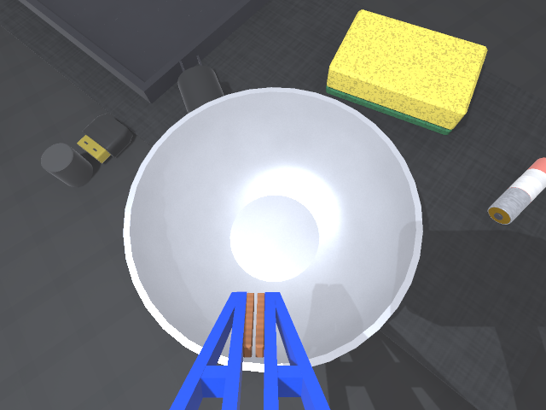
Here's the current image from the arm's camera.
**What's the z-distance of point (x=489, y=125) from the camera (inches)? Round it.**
It's roughly 9 inches from the lens.

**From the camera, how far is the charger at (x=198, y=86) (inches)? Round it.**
Roughly 9 inches.

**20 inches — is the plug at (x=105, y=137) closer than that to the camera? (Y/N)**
Y

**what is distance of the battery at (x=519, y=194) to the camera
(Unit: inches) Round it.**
Depth: 8 inches.

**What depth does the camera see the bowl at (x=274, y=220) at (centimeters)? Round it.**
Somewhere near 21 centimeters.

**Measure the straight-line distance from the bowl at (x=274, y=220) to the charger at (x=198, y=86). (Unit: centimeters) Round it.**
approx 10 centimeters

